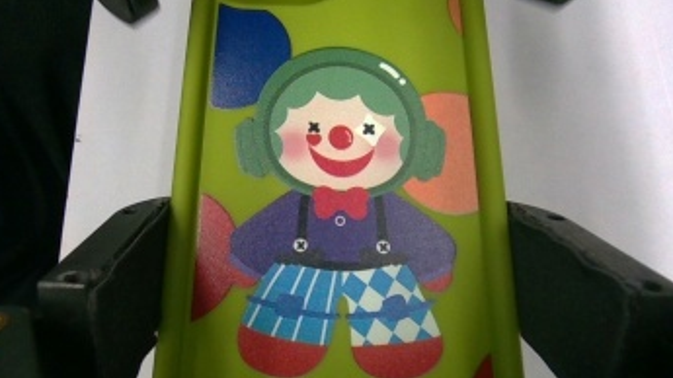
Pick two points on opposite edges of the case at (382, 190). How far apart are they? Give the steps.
Actual span ~ 6.4 cm
Edge pixels: (174, 190), (502, 190)
Apparent span = 502 - 174 = 328 px
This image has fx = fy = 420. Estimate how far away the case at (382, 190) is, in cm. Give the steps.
Distance = focal length * actual span / apparent span = 420 * 6.4 / 328 = 8.2 cm
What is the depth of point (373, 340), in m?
0.075
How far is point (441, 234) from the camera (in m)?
0.080
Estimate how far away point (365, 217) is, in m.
0.081
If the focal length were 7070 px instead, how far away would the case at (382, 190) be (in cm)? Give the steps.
Distance = focal length * actual span / apparent span = 7070 * 6.4 / 328 = 138.0 cm
